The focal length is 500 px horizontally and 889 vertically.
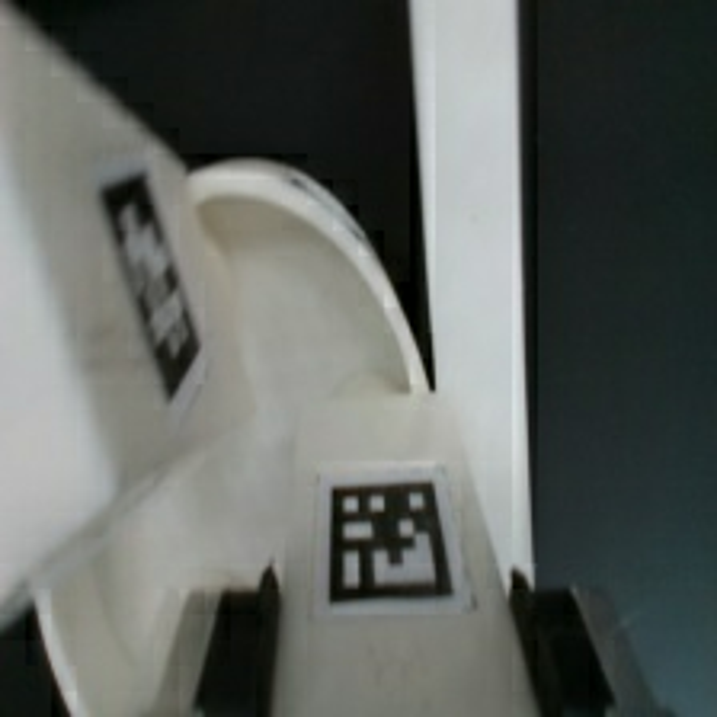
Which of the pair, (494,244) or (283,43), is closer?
(494,244)

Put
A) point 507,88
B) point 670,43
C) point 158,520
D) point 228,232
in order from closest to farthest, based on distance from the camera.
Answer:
point 507,88 < point 670,43 < point 228,232 < point 158,520

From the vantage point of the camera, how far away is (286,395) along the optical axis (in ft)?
0.502

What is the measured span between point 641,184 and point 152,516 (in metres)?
0.157

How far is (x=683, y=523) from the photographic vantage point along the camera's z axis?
0.150m

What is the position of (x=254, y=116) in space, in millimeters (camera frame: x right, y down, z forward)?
(-30, -36, 138)

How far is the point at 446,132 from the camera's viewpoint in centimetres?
10.6

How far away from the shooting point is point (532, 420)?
0.148m

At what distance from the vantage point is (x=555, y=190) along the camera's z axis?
133 millimetres

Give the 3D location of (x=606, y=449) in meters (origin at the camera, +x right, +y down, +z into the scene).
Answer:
(0.071, 0.016, 0.148)

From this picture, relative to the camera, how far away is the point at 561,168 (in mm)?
132

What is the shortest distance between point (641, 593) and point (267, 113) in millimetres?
138

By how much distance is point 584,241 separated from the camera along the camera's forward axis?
0.135 m

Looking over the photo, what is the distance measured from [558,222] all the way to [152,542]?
0.461 ft

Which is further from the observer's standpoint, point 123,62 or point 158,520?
point 158,520

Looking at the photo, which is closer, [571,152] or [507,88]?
[507,88]

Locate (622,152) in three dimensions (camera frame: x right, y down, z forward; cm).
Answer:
(6.6, -2.9, 12.9)

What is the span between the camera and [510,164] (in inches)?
4.14

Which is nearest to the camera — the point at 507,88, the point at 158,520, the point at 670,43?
the point at 507,88

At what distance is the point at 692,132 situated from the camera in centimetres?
12.6

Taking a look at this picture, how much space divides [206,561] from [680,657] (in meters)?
0.155
